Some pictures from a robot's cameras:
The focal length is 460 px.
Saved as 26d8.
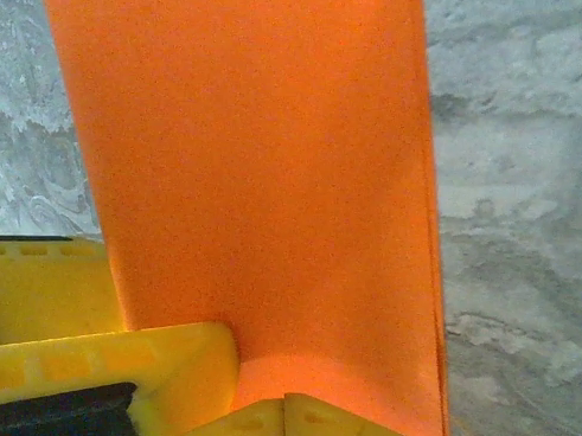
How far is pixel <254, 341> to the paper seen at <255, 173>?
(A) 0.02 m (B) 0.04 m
B

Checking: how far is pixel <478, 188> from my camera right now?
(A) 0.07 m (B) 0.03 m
A

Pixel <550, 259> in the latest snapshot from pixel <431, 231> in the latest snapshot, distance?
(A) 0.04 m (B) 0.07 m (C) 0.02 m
C

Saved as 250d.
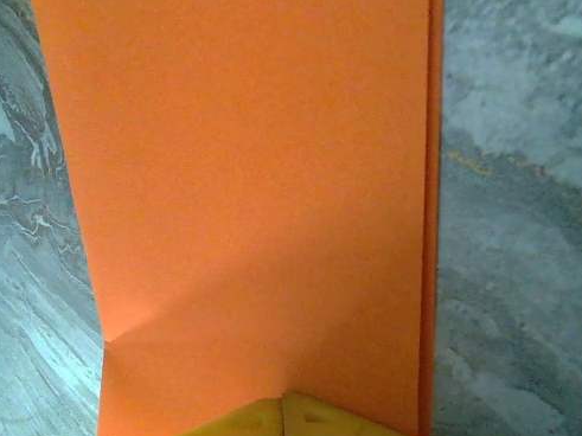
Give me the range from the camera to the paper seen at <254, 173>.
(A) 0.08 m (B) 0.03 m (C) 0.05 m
A

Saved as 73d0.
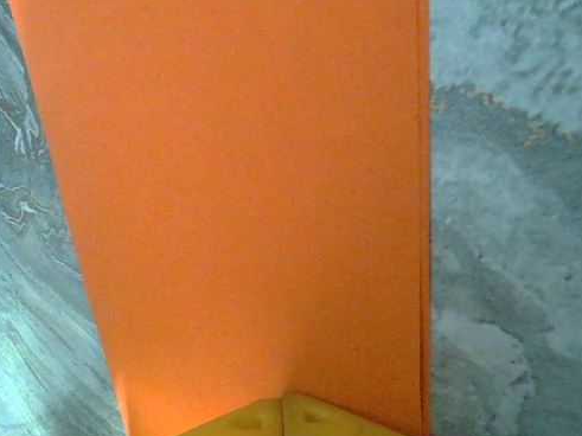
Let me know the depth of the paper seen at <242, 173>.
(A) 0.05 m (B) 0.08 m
B

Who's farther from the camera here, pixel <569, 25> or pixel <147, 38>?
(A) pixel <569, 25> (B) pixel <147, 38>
B

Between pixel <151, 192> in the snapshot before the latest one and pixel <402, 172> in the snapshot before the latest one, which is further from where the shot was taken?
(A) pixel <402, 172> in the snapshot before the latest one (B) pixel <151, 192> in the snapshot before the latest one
B

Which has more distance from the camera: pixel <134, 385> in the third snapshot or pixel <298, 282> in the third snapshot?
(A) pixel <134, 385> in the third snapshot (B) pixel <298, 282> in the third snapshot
A

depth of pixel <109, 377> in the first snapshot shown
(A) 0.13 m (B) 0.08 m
B

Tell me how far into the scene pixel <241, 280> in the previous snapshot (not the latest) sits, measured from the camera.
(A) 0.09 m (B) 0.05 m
A

